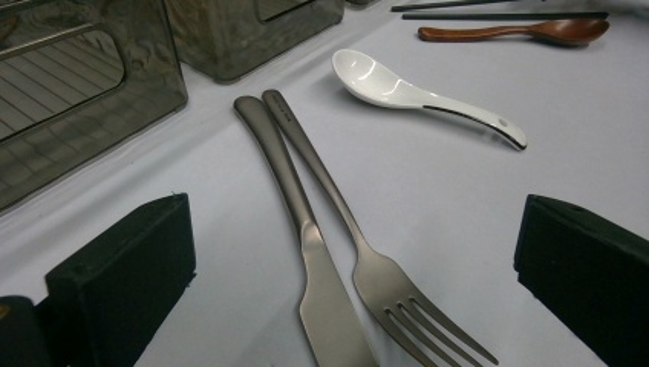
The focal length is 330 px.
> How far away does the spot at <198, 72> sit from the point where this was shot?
Roughly 9.1 inches.
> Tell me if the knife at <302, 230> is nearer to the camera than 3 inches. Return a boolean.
False
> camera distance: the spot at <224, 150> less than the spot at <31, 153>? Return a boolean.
False
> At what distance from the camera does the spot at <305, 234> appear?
That's 5.9 inches.
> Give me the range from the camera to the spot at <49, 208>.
6.0 inches, roughly.
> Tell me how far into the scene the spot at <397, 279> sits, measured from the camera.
Estimated at 5.6 inches.
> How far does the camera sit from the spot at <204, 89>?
It's about 8.7 inches away.
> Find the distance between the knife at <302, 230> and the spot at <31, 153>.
They're about 4.9 inches apart.
